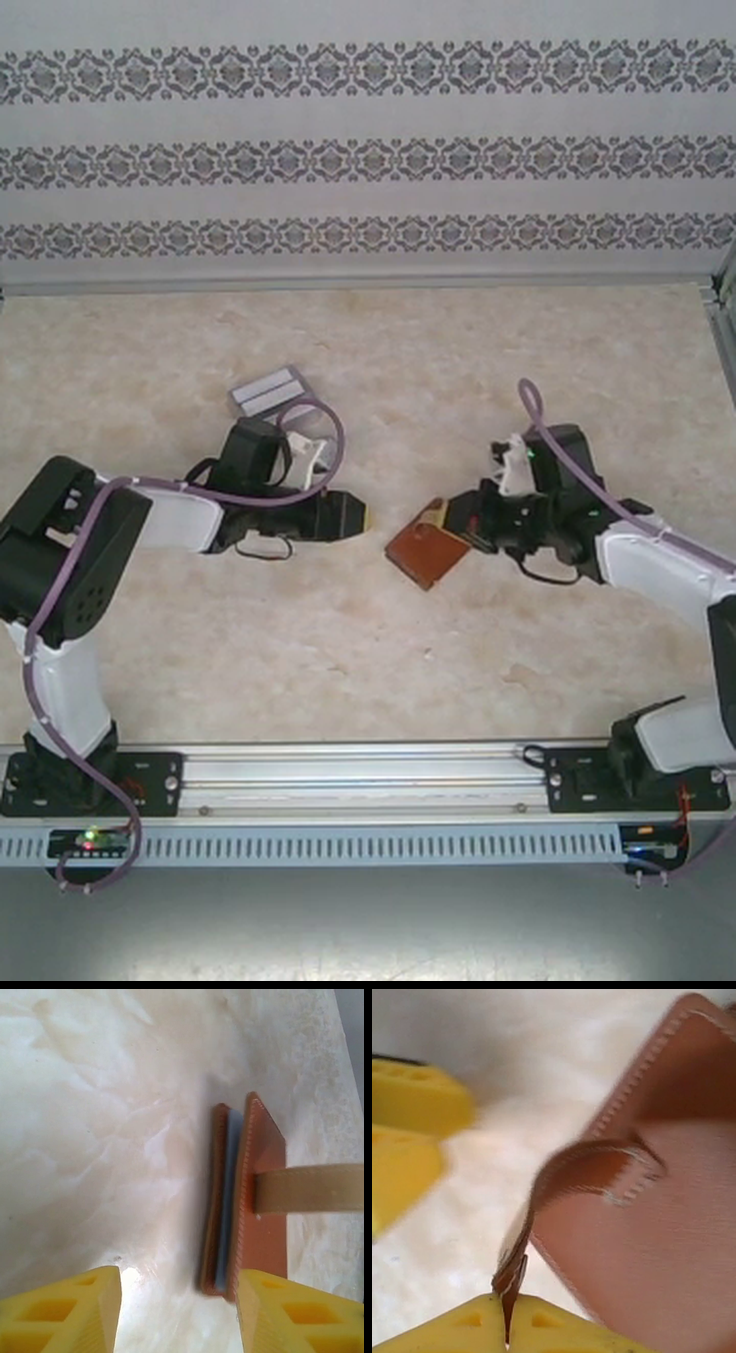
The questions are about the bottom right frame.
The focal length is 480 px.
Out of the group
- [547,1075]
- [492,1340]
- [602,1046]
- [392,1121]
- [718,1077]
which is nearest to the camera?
[492,1340]

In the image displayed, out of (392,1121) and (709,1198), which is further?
(392,1121)

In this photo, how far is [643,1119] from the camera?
0.135 metres

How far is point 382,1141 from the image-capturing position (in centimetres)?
16.2

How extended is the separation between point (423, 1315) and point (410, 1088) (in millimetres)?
158

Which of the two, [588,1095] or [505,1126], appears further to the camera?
[505,1126]

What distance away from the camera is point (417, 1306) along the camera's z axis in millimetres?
298

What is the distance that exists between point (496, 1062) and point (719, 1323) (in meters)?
0.136

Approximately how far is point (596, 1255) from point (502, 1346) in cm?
8.9

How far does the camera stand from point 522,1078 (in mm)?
201

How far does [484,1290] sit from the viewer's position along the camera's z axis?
0.798ft

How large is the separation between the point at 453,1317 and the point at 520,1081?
0.136m

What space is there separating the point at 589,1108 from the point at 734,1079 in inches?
2.67

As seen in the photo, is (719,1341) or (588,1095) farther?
(588,1095)

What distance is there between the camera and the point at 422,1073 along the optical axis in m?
0.211

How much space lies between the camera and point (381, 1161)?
15.5 cm

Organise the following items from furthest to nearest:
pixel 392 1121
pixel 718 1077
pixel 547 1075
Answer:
pixel 392 1121, pixel 547 1075, pixel 718 1077

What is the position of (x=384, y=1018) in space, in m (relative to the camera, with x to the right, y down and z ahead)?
(-0.104, -0.093, 0.279)

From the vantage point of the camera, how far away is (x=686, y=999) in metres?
0.118

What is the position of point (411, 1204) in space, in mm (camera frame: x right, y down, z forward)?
(-51, 12, 167)

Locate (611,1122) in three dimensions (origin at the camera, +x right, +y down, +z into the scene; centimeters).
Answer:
(1.7, -1.4, 14.2)

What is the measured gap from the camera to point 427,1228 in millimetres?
275

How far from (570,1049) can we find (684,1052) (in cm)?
6.6
